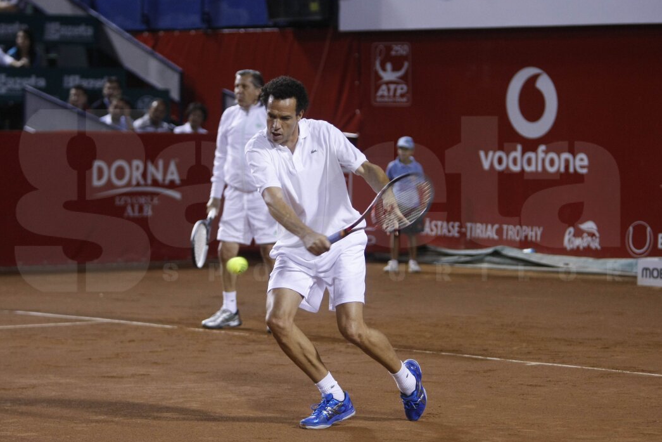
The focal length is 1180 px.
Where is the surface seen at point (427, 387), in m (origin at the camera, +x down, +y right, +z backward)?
(1.12, 0.65, -7.92)

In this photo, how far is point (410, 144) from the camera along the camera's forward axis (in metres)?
15.8

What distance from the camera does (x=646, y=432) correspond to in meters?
6.51

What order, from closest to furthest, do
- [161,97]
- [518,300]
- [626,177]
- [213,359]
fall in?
[213,359]
[518,300]
[626,177]
[161,97]

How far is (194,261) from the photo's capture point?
33.5ft

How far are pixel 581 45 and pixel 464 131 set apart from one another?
2.09 m

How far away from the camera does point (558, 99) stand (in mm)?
16056

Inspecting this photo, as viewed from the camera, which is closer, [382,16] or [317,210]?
[317,210]

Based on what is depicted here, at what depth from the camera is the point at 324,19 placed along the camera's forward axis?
699 inches

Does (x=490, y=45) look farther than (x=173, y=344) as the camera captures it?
Yes

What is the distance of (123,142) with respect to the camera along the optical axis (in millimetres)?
16241

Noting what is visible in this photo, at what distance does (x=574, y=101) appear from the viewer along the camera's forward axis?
1592cm

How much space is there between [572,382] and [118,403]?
3.07m

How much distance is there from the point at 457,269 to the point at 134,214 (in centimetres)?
457

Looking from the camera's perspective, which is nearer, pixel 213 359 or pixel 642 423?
pixel 642 423

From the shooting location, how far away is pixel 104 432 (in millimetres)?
6603

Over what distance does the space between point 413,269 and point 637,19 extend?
4359mm

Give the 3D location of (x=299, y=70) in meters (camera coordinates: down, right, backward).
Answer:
(-2.40, -0.49, -18.74)

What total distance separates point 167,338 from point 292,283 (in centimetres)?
384

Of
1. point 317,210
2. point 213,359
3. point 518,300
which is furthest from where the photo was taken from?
point 518,300

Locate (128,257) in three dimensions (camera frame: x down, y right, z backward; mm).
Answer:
(502, -2818, -16329)

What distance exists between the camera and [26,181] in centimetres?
1552

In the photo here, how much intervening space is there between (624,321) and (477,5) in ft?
21.2
